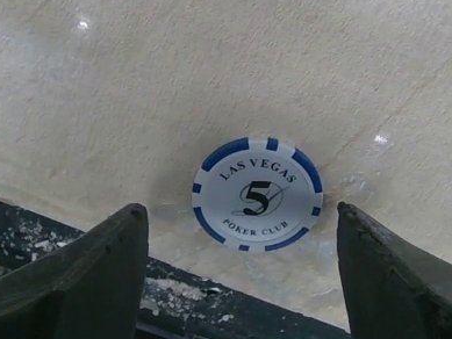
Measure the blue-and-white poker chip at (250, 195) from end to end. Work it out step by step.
Physical span ≈ 4.0 cm
Endpoints: (193, 195), (322, 195)
Apparent span = 322 − 193 = 129 px
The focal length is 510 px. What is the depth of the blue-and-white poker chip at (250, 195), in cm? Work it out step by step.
Depth = focal length × physical span / apparent span = 510 × 4.0 / 129 = 15.8 cm
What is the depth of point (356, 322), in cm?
12.1
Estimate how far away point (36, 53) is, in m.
0.138
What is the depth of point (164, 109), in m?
0.145
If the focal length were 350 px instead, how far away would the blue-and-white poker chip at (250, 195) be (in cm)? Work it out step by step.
Depth = focal length × physical span / apparent span = 350 × 4.0 / 129 = 10.9 cm
